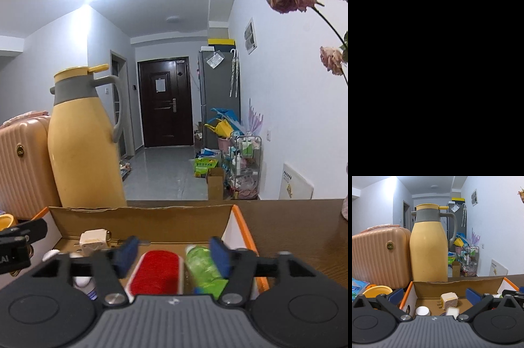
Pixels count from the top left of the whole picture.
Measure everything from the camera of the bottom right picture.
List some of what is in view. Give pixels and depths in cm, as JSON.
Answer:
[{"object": "white plug", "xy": [449, 301], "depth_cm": 25.3}]

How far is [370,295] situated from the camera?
0.22m

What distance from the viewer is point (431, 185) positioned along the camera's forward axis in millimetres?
2868

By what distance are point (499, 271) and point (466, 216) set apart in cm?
205.8

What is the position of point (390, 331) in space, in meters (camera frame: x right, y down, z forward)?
(-0.027, 0.039, 0.041)

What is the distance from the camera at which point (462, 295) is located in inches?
12.32

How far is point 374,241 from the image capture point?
282 millimetres

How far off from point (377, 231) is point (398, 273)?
16.1 centimetres

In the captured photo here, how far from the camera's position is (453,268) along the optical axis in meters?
2.02

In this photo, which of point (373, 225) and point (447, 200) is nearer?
point (373, 225)

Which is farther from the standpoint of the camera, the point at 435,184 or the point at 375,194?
the point at 435,184

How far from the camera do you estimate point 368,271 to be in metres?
0.31

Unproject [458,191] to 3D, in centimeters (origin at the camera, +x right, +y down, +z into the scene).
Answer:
(76.2, -251.8, 282.5)

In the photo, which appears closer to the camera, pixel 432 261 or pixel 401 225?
pixel 432 261

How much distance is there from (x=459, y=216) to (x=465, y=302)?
277.4cm

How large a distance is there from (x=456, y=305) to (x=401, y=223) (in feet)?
10.45

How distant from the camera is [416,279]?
338 mm

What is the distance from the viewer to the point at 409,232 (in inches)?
14.24
